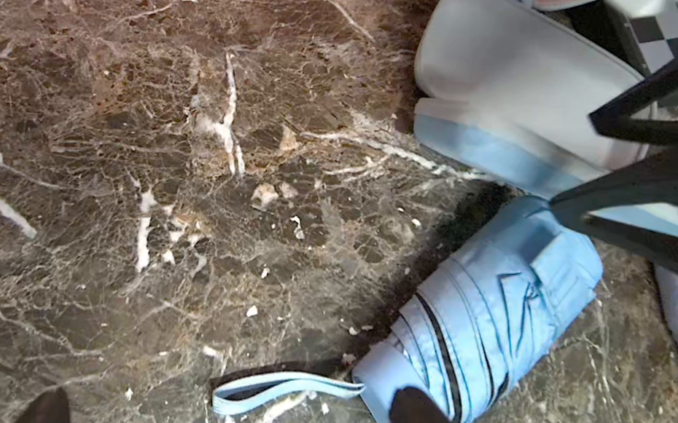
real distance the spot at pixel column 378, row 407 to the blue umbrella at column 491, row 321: 0.073 m
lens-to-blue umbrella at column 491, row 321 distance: 0.294 m
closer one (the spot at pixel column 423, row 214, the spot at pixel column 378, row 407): The spot at pixel column 378, row 407
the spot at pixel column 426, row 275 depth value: 0.326 m
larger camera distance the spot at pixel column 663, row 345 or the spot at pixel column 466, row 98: The spot at pixel column 663, row 345
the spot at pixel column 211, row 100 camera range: 0.274 m
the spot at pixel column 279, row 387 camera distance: 0.263 m
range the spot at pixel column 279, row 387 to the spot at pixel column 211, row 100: 0.149 m
